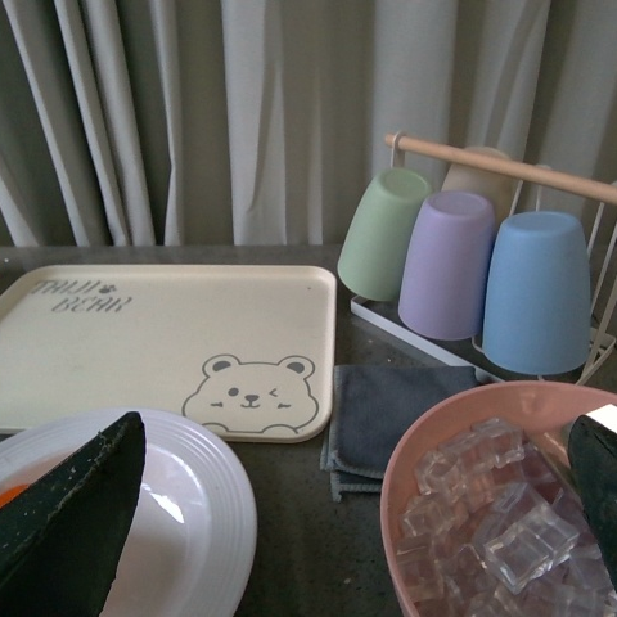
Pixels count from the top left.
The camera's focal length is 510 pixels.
Q1. How far would my fingertips travel in a straight line to get to the folded grey cloth at x=386, y=405? Round it. Tell me briefly.
A1. approx 32 cm

Q2. Tool tip moves 20 cm along its heading. Still short of the wooden bar at x=521, y=169 afterwards? Return a boolean.
A2. True

Q3. Which way should the end effector shift to line up with the wooden bar at x=521, y=169, left or right? Tell me briefly.
A3. Right, as far as I can tell.

